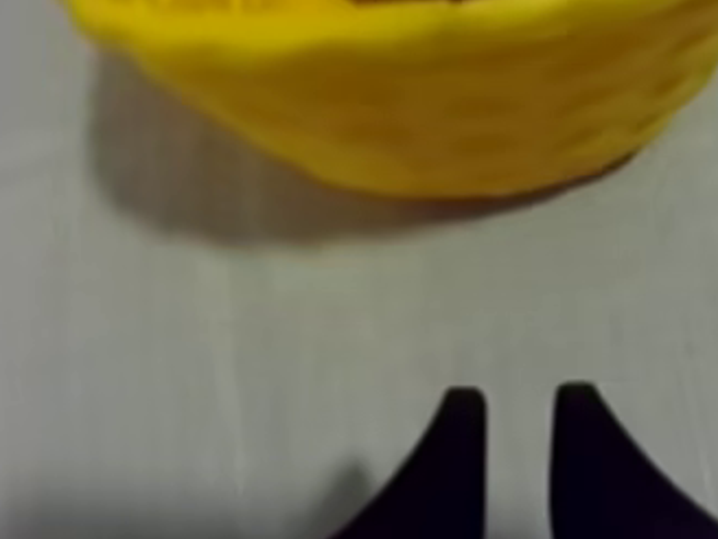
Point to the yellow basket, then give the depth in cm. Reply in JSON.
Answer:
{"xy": [462, 88], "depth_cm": 17.4}

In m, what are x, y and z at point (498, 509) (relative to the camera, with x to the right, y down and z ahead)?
(0.037, 0.067, 0.226)

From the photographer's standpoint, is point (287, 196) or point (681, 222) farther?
point (287, 196)

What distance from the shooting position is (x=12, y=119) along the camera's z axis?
318 mm

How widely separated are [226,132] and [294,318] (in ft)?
0.238

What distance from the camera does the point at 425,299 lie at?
0.254m

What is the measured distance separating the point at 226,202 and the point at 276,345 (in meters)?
0.053

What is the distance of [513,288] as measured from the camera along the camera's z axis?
9.78 inches

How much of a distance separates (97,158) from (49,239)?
34 mm

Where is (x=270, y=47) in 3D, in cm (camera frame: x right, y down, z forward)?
(-1.8, -4.3, 16.2)

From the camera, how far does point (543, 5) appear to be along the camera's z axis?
149mm

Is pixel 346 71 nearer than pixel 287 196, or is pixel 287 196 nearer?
pixel 346 71

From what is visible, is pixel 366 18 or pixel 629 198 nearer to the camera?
pixel 366 18

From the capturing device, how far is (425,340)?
250 millimetres

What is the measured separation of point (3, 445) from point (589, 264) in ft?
0.676

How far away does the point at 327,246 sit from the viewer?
26.7 cm

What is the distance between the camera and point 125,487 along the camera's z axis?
0.258 meters

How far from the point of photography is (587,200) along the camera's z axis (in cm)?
25.1
